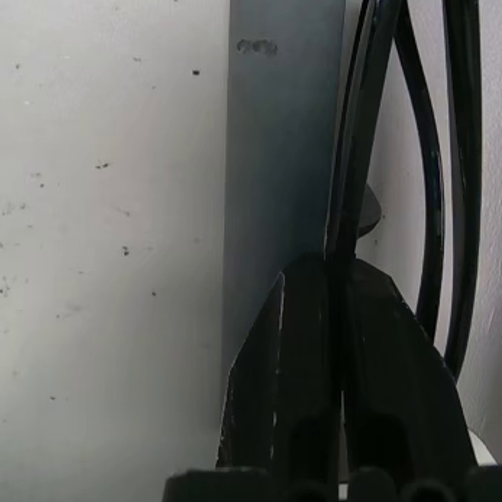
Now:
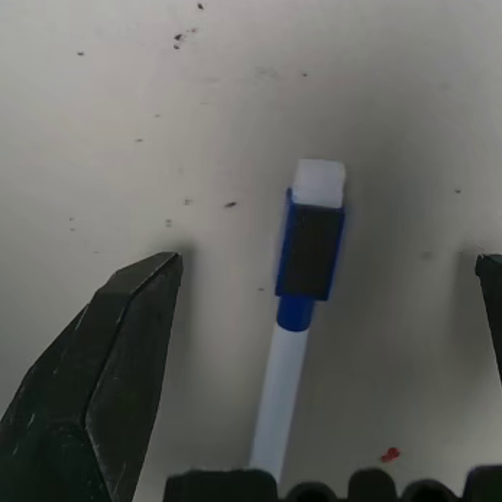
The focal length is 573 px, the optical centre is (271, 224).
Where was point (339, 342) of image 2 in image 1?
out of view
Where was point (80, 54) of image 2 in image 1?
out of view
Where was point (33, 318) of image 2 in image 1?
out of view
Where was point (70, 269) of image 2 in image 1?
out of view
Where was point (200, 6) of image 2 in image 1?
out of view
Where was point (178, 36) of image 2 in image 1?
out of view
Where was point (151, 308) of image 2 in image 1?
on the gripper
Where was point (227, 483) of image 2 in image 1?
on the gripper
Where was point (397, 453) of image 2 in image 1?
out of view
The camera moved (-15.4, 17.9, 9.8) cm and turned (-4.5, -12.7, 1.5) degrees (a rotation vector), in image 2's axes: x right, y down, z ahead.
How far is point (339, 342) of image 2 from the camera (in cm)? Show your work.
Same point in image 1: out of view, so can't triangulate
Depth by eye ≈ 14.5 cm
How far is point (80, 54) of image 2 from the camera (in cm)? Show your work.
Same point in image 1: out of view, so can't triangulate
Depth by eye ≈ 11.3 cm
